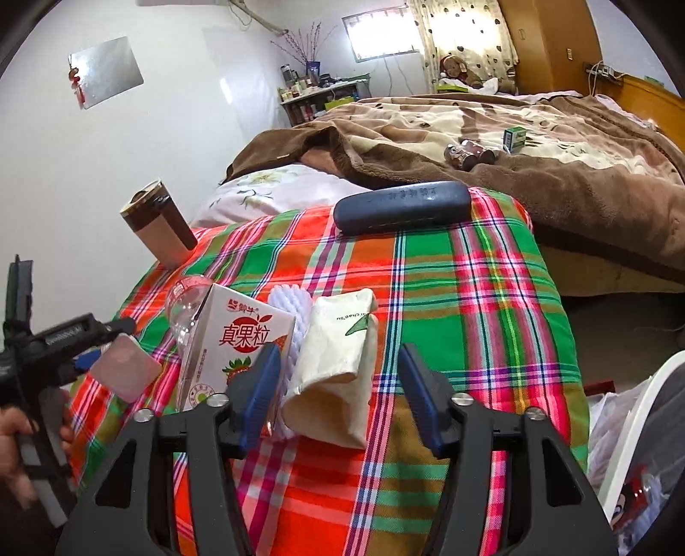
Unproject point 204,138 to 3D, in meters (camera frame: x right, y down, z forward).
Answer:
(-0.775, -0.860, 1.242)

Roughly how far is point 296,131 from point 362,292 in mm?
802

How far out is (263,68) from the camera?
1.60 metres

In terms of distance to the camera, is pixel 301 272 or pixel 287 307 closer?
pixel 287 307

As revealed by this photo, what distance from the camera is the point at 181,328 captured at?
0.19m

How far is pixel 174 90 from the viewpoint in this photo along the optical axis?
0.96 meters

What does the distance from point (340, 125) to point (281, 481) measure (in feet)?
3.08

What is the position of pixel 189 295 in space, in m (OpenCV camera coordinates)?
(-0.117, 0.009, 0.189)

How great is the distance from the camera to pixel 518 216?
8.89 inches

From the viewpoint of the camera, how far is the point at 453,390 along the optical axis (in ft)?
0.27

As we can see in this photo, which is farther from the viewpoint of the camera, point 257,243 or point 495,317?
point 257,243

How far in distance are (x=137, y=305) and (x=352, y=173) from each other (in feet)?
1.58

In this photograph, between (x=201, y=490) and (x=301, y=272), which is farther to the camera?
(x=301, y=272)

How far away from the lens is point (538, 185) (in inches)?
13.38

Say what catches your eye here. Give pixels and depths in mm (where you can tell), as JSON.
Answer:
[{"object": "white bin", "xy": [633, 411]}, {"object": "white rope", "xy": [302, 314]}, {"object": "dark glasses case", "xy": [402, 208]}, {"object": "juice carton", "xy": [239, 342], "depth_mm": 123}, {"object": "cream tissue pack", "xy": [338, 368], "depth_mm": 95}, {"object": "brown blanket", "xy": [571, 192]}]

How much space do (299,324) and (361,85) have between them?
92.25 inches

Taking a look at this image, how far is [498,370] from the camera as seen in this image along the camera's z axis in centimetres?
12.8

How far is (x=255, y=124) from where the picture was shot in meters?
1.64
